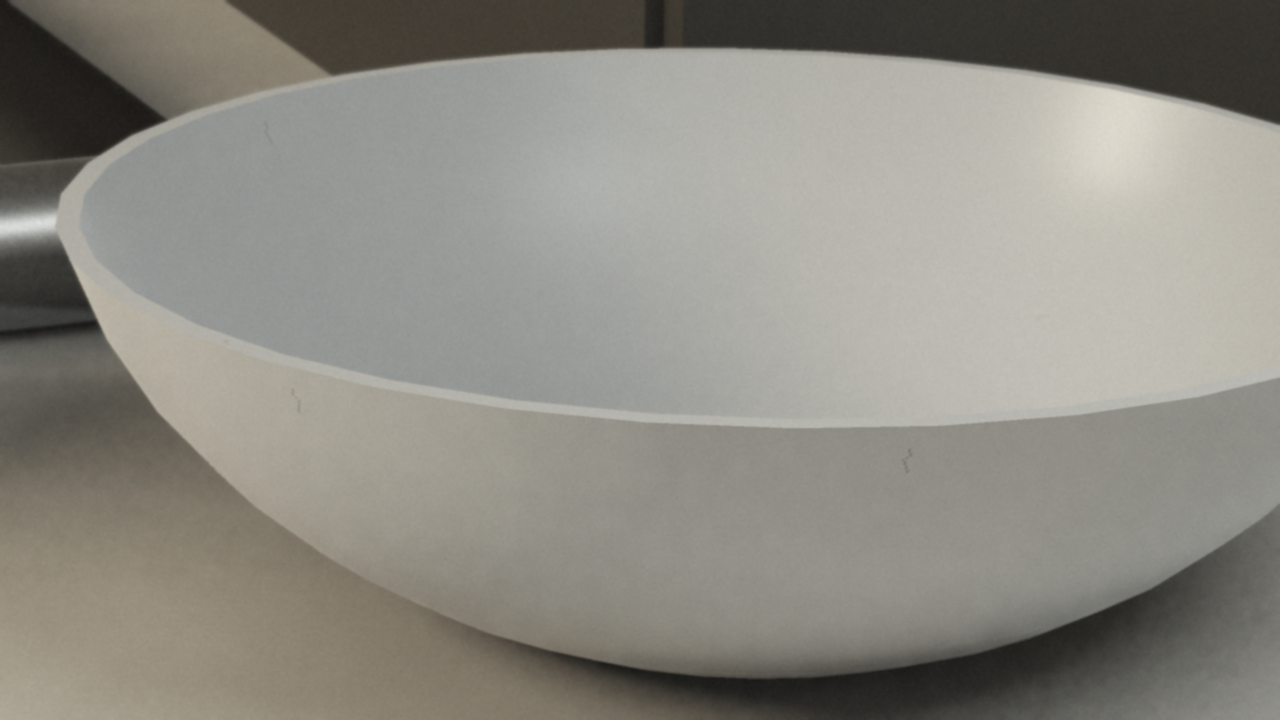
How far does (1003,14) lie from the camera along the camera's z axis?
0.595 meters

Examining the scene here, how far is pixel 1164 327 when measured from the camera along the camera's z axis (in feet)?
1.647

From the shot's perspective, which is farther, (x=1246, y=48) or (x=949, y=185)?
(x=1246, y=48)

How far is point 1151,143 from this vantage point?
1.694 ft

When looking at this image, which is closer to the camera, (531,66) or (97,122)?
(531,66)

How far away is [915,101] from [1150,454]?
0.515ft

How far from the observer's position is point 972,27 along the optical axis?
0.594 metres

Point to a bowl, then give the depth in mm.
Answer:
(713, 304), 530 mm

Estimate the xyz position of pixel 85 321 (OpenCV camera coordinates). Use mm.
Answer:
(-89, -6, 564)

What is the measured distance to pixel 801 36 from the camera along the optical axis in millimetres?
582

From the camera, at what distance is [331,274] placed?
50.7 centimetres

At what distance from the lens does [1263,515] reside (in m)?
0.431

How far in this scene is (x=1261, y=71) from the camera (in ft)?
2.032

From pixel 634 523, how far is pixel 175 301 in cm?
11.2

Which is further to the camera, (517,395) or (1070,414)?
(517,395)

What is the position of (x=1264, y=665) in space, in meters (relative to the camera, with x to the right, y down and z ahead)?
(0.079, 0.038, 0.442)

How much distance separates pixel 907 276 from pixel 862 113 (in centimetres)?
2.8

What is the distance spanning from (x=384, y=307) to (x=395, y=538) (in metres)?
0.111
